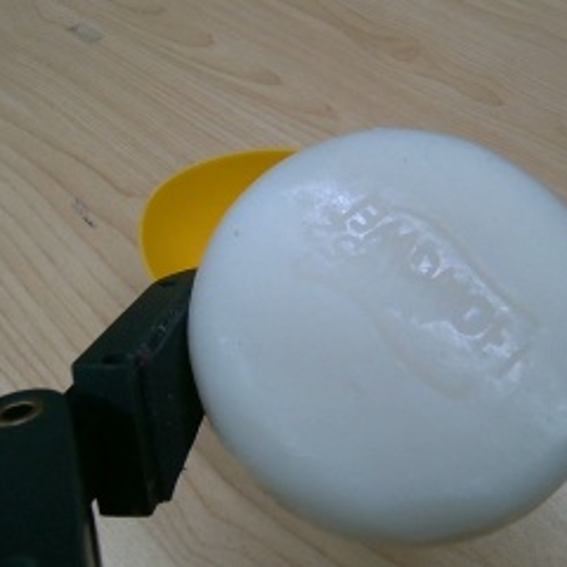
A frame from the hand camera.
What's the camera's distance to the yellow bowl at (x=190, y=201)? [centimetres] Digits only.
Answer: 16.5
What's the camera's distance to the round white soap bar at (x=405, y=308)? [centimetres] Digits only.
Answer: 6.9
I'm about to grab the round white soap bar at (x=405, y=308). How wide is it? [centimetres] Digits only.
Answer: 6.0
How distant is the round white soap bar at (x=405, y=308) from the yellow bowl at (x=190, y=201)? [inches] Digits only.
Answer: 4.6
